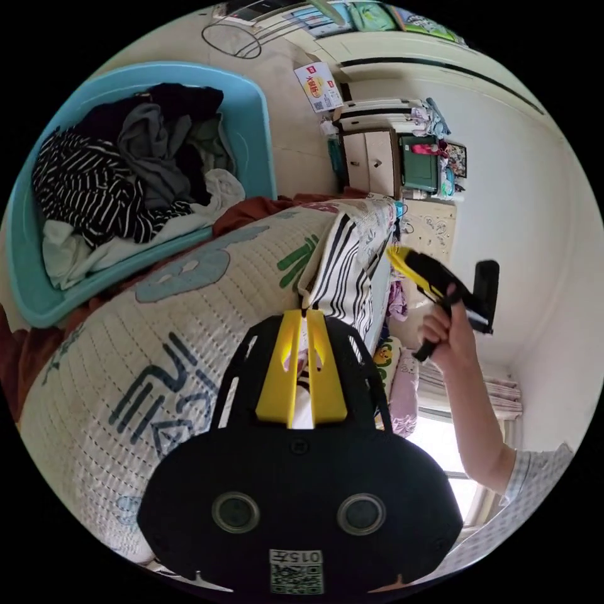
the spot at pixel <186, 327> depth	3.4 in
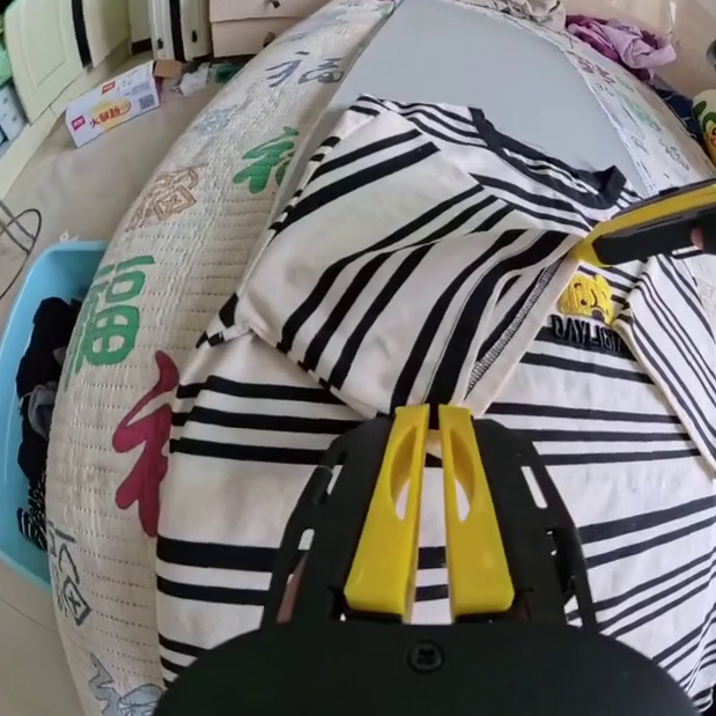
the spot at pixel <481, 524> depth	2.6 in
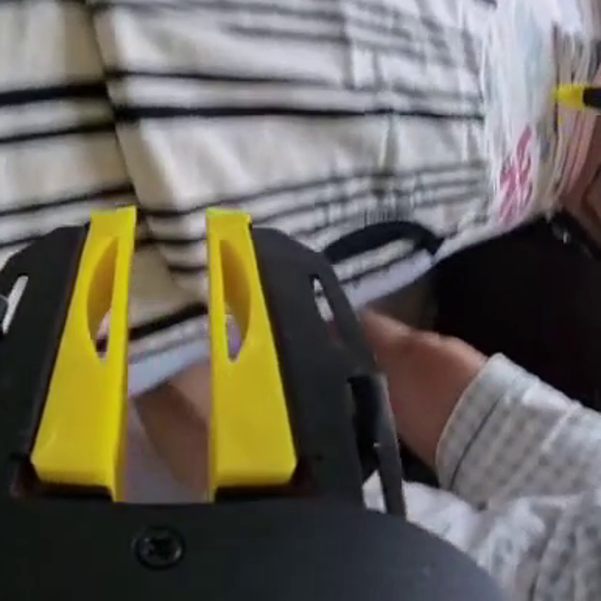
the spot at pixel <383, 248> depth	15.8 in
